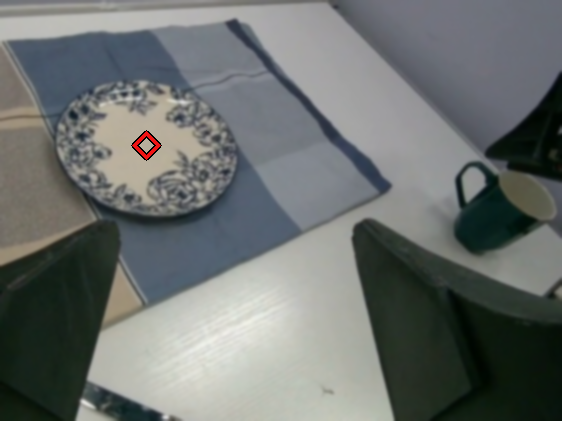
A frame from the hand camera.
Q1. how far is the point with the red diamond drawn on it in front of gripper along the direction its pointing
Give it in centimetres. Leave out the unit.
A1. 28

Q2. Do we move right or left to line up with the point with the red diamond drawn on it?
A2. left

